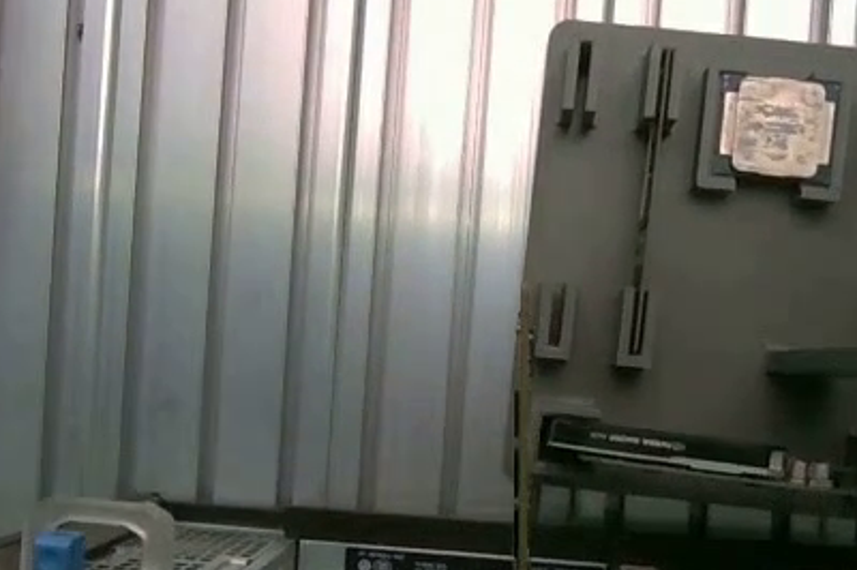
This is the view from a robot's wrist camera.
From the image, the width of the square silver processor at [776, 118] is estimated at 5.0 cm.
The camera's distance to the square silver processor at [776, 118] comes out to 37.7 cm.
